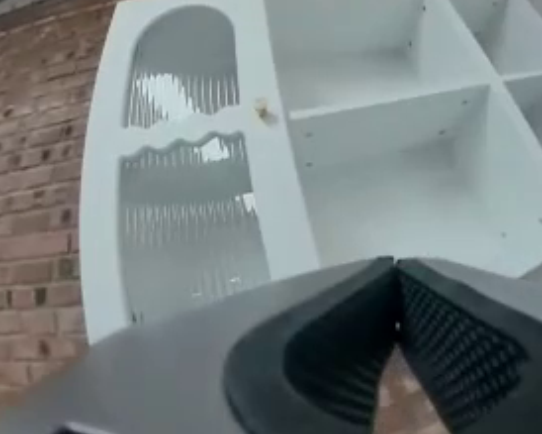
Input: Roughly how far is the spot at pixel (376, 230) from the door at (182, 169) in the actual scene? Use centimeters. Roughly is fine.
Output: Estimated: 39 centimeters.
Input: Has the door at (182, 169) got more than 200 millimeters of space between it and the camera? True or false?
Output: True.
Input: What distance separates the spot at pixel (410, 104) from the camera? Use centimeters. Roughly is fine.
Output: Depth: 44 centimeters.
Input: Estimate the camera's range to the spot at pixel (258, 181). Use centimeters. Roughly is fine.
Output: I'd estimate 39 centimeters.
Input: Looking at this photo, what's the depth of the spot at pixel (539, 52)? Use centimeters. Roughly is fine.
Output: Depth: 46 centimeters.
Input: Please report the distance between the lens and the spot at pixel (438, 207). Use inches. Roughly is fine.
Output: The camera is 24 inches from the spot at pixel (438, 207).
